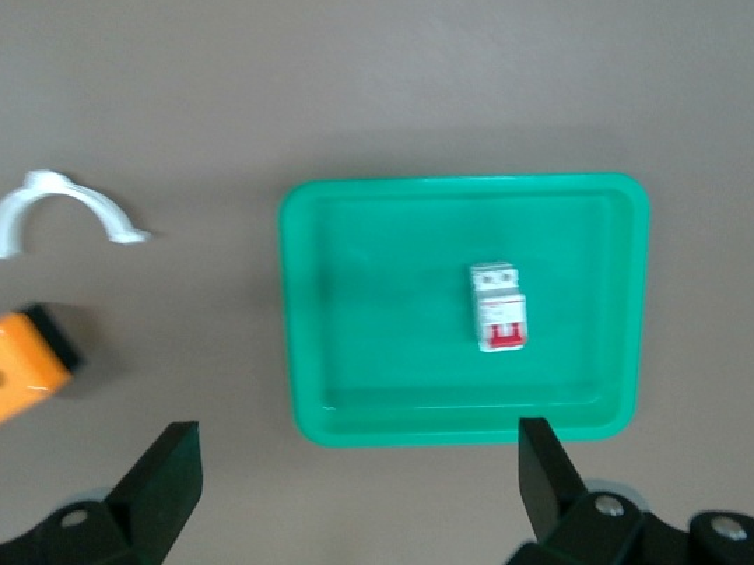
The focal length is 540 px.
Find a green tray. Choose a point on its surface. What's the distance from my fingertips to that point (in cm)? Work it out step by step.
Where the fingertips would meet: pixel (359, 428), depth ≈ 16.4 cm
Green tray: pixel (365, 411), depth ≈ 54.9 cm
Forward = object depth - fingertip depth = 54.9 - 16.4 = 38.5 cm
Right of the fingertips ≈ -1.9 cm
Down from the fingertips ≈ 12.4 cm
Straight-line distance = √(forward² + right² + down²) = √(38.5² + (-1.9)² + 12.4²) = 40.5 cm
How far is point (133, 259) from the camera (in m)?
0.52
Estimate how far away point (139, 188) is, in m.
0.51
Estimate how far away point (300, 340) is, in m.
0.51
